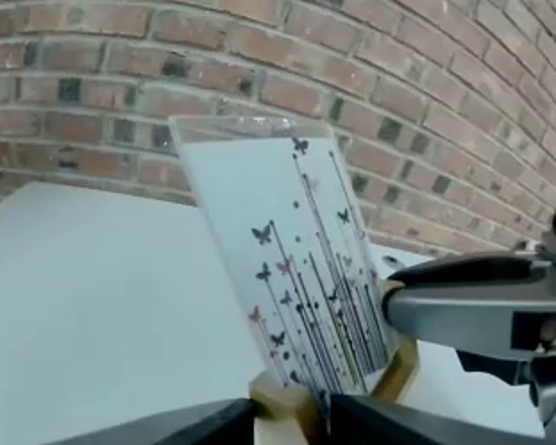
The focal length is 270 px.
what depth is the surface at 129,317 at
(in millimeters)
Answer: About 253 mm.
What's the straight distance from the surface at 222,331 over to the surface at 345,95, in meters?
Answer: About 0.418 m.
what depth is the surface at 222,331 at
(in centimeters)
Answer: About 27.3 cm.
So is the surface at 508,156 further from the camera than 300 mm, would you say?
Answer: Yes.
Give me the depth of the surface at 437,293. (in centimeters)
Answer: About 11.4 cm.
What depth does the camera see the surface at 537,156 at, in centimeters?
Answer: About 53.3 cm.
